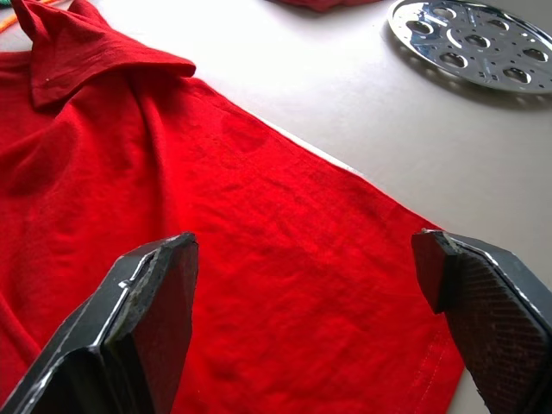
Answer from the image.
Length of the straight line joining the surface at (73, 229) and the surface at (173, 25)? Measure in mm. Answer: Roughly 256 mm.
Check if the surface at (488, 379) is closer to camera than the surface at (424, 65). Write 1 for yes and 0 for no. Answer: 1
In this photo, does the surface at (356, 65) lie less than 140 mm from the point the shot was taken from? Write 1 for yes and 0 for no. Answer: 0
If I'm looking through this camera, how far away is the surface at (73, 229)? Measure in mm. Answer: The camera is 186 mm from the surface at (73, 229).
